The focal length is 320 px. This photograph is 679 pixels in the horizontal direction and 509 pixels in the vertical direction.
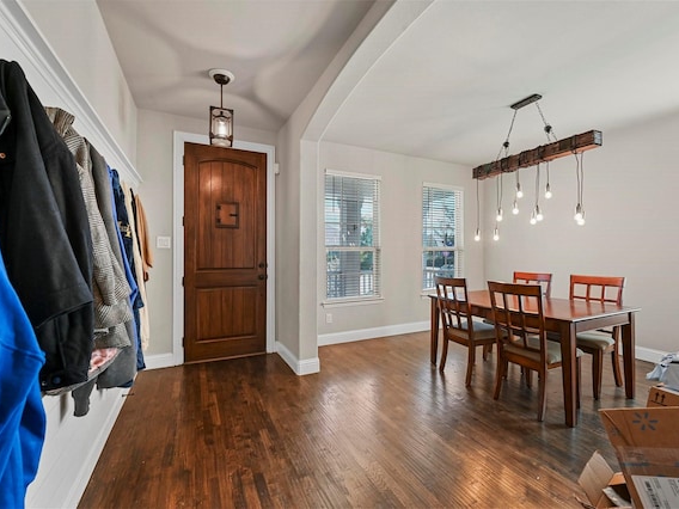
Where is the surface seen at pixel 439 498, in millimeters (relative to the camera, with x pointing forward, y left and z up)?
(1527, -476, -1170)

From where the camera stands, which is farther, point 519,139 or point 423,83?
point 519,139

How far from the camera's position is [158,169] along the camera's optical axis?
10.3ft

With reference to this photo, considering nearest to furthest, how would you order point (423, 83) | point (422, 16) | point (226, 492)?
1. point (226, 492)
2. point (422, 16)
3. point (423, 83)

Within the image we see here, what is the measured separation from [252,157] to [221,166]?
357 millimetres

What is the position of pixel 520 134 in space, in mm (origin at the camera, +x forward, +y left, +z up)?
(3739, -2115, 1406)

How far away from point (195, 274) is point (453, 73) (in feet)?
9.78

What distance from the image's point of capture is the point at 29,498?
1055 mm

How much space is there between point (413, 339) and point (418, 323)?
1.75 ft

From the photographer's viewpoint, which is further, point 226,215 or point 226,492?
point 226,215

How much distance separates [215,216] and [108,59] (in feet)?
5.16

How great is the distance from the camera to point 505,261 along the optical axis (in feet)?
16.4

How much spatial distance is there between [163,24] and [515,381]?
151 inches

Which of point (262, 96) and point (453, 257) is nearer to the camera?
point (262, 96)

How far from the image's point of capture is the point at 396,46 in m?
2.16

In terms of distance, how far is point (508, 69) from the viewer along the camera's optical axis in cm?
243

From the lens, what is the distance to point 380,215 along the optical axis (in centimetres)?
445

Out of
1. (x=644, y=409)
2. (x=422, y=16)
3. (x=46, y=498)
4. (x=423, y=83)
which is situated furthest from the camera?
(x=423, y=83)

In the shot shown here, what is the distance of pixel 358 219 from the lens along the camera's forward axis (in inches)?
172

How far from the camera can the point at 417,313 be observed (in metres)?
4.75

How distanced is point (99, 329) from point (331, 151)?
11.6 feet

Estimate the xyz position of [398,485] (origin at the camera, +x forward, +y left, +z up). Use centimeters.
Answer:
(161, -30, -117)

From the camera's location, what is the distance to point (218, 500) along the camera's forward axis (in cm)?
150
